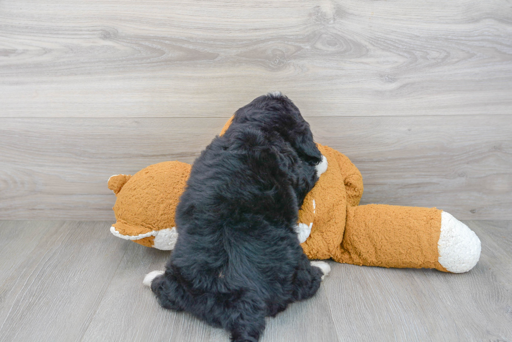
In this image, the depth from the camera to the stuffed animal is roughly sixty-three centimetres.
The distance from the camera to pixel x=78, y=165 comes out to seventy-five centimetres.
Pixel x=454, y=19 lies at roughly sixty-nine centimetres from the camera.
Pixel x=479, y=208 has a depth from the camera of seventy-eight centimetres.
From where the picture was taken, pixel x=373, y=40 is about sixty-nine centimetres away.
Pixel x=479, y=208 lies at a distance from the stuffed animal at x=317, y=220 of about thirty-three centimetres.
